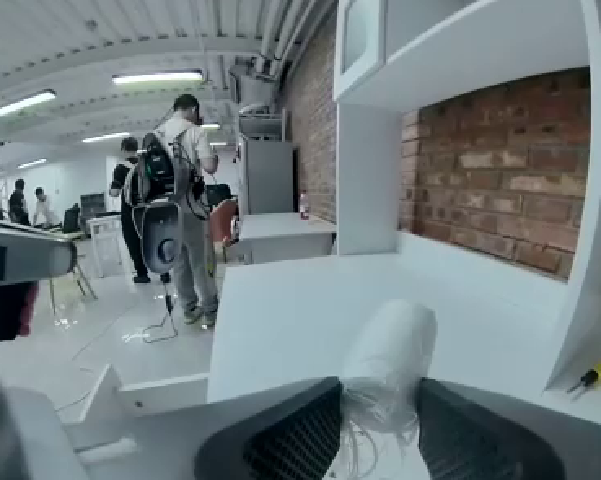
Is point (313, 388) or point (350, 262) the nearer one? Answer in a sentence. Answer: Point (313, 388) is closer.
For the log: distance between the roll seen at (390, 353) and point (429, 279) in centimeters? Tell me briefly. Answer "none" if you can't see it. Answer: About 57.7 cm.
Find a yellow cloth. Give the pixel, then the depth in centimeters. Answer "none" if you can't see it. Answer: none
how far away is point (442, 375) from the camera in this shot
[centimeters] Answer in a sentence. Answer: It's 24.7 cm away.
